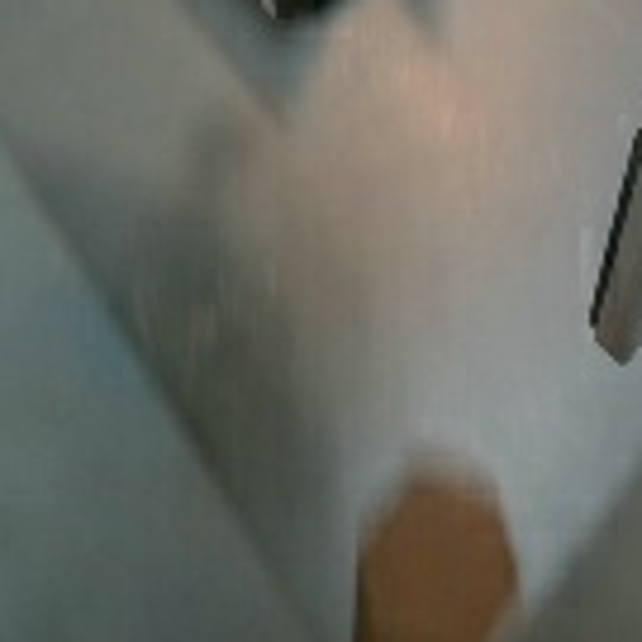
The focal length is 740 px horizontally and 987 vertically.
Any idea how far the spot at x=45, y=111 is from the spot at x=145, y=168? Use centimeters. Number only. 5.0
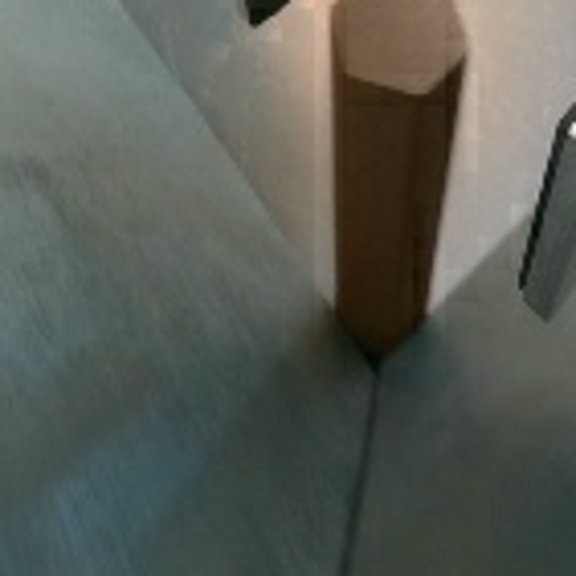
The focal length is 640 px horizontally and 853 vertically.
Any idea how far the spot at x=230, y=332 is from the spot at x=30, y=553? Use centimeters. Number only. 7.5
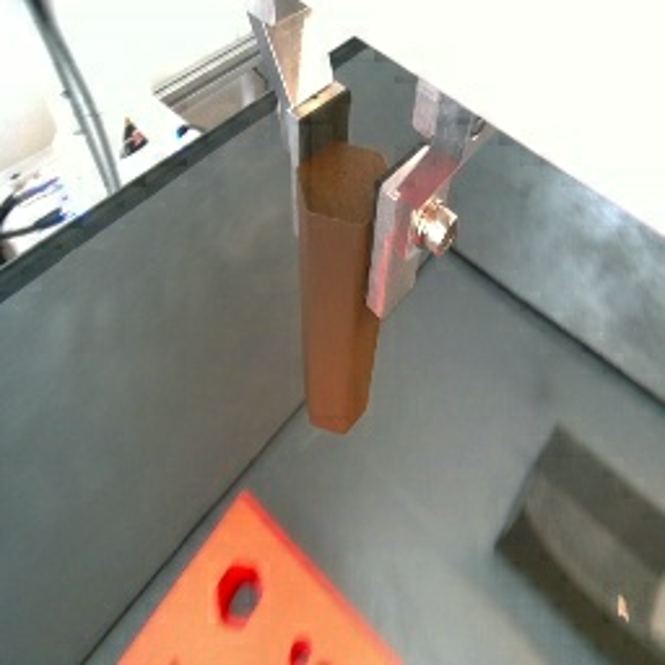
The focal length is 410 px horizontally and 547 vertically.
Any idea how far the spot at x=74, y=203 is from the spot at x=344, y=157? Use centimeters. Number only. 47.5
